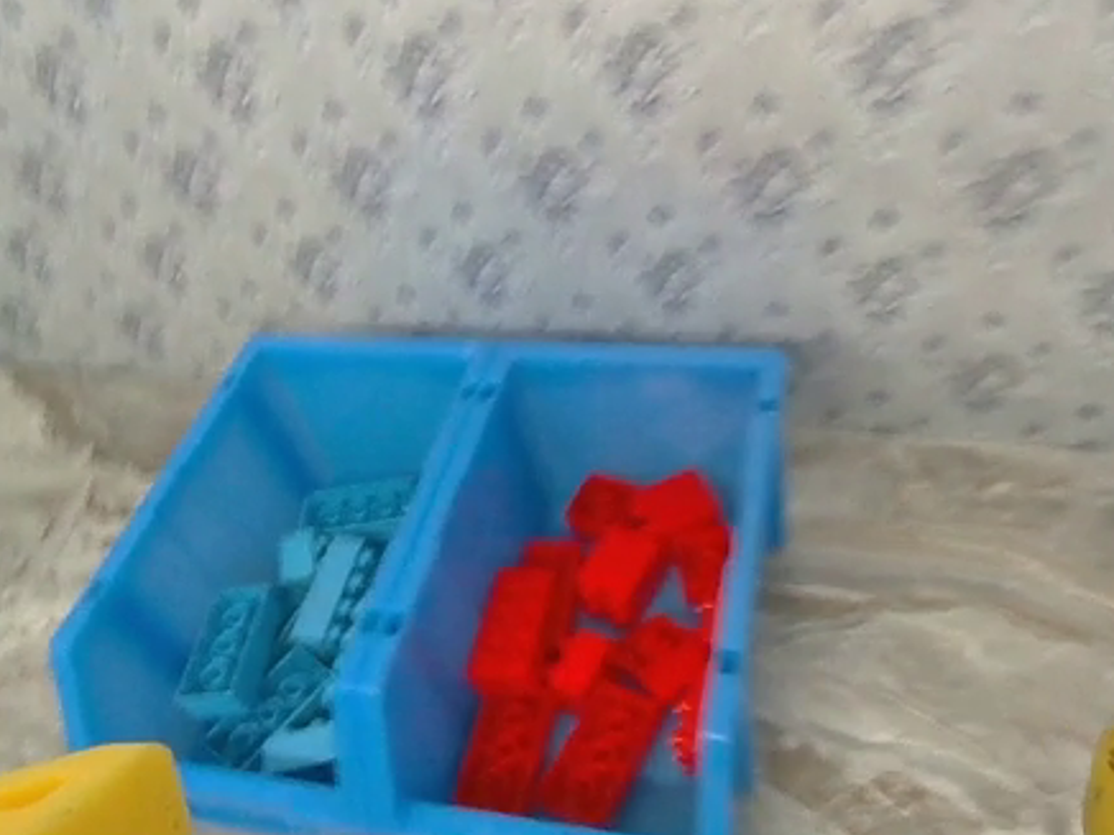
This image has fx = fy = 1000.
What's the end-to-end length of the blue brick at (231, 652) in centimeters?
6.8
please estimate depth for the red lego at (514, 723)
[centimeters]
47.4
At what distance from the camera does the blue brick at (231, 652) appear in centimeters?
49.6
please estimate depth for the small light-blue rectangular plastic brick at (295, 749)
[centimeters]
46.8
